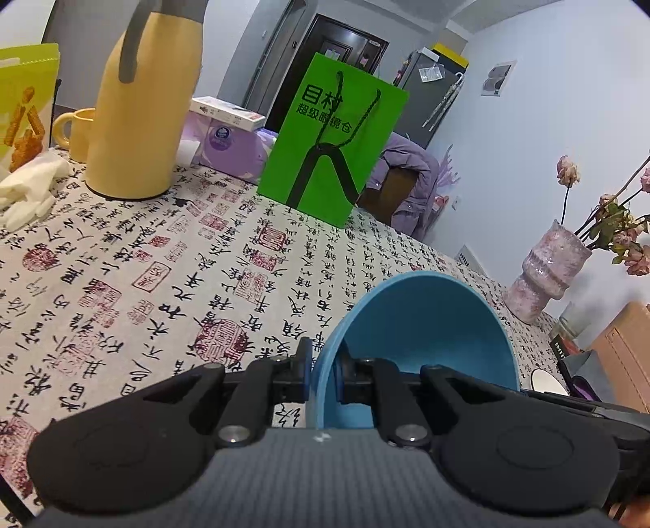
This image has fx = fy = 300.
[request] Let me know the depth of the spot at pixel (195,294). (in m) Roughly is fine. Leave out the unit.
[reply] 0.3
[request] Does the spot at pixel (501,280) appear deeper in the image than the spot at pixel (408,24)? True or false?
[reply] false
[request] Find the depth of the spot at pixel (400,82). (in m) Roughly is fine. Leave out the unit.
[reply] 2.6
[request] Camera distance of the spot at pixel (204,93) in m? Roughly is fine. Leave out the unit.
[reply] 2.3
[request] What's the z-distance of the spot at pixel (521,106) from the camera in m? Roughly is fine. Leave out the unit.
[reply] 1.4
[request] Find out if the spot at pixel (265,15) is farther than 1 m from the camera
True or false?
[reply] true
